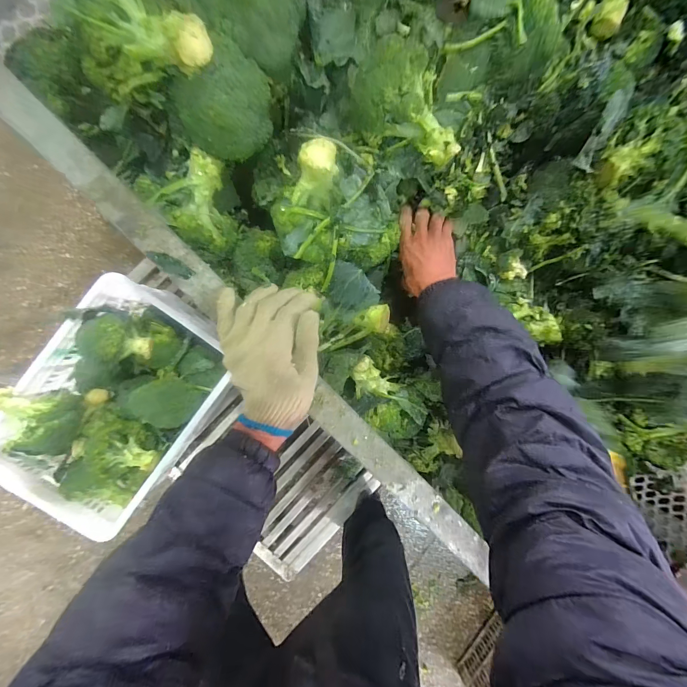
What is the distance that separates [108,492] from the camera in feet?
2.739

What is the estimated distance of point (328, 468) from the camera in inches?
43.13

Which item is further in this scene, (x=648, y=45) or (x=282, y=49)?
(x=648, y=45)

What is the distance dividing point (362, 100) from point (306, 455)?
94.8 cm

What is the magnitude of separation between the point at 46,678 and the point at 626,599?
1.246 ft

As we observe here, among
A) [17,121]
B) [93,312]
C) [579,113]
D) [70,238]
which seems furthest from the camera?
[70,238]

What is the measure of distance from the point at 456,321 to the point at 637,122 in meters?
0.458

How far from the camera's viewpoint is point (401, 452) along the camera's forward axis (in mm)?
576

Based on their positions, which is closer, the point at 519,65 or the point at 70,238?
the point at 519,65

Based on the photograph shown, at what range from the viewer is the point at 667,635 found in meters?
0.177

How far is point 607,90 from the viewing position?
43.3 centimetres

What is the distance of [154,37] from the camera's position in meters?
0.328

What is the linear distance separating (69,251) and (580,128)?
134.6 centimetres

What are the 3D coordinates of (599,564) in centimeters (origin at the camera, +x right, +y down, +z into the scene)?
(15.4, 13.3, 20.5)

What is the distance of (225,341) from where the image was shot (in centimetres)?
35.4

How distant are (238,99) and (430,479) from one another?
1.965ft

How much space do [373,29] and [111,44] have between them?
1.058 ft

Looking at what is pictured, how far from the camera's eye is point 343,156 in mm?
437

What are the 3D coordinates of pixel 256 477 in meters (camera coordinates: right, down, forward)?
(-0.082, 0.126, 0.319)

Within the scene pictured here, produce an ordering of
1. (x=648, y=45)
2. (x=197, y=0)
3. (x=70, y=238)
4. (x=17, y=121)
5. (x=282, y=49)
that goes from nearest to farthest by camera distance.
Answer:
(x=17, y=121) → (x=197, y=0) → (x=282, y=49) → (x=648, y=45) → (x=70, y=238)

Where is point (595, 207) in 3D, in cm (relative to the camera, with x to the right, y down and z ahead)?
(34.8, -18.8, 46.9)

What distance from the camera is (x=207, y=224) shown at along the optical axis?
0.479 m

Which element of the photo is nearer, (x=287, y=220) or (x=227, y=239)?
(x=287, y=220)
